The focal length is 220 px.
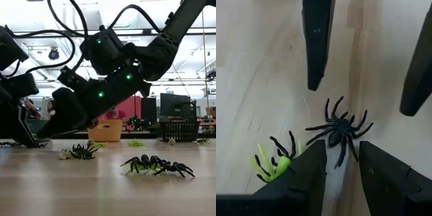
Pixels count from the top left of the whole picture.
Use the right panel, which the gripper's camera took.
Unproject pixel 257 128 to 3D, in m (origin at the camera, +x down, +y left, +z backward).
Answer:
(0.011, 0.035, -0.111)

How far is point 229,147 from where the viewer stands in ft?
0.35

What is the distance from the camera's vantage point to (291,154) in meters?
0.11

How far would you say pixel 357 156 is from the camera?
0.11 m

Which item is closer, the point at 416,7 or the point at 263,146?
the point at 263,146

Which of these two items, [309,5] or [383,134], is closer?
[309,5]

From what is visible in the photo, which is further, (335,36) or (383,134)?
(335,36)

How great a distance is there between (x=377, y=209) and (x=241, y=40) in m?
0.12

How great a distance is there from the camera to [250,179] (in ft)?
0.33

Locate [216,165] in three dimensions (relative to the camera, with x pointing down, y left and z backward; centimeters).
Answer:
(2.8, 5.2, -10.3)

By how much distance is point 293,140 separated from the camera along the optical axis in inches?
4.31

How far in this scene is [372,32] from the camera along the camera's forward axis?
14.0cm

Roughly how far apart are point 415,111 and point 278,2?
11.1cm

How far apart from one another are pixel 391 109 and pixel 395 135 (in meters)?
0.01

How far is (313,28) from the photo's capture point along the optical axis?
8.8cm

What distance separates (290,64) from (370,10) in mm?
69

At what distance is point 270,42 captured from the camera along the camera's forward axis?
0.13m

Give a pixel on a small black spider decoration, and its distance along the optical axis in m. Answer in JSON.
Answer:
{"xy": [340, 129], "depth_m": 0.114}
